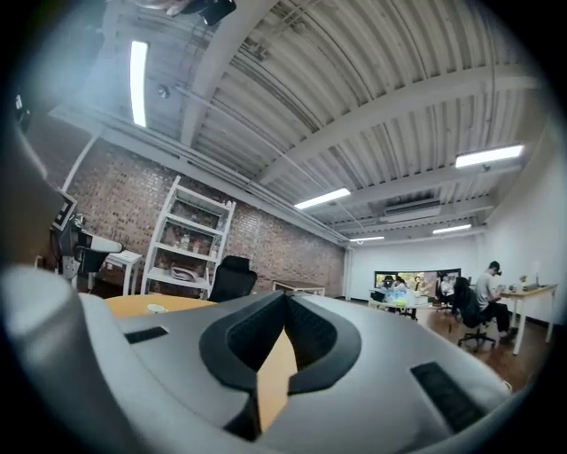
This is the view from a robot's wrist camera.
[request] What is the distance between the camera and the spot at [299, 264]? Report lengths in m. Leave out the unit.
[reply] 3.778
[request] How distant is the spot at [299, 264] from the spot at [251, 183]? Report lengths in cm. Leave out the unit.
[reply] 256.1
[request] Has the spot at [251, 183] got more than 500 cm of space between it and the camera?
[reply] nope
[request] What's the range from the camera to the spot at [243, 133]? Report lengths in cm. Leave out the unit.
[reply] 181.0
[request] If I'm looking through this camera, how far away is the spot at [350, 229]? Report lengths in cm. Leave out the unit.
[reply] 428.2
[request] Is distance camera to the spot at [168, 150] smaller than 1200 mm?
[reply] nope
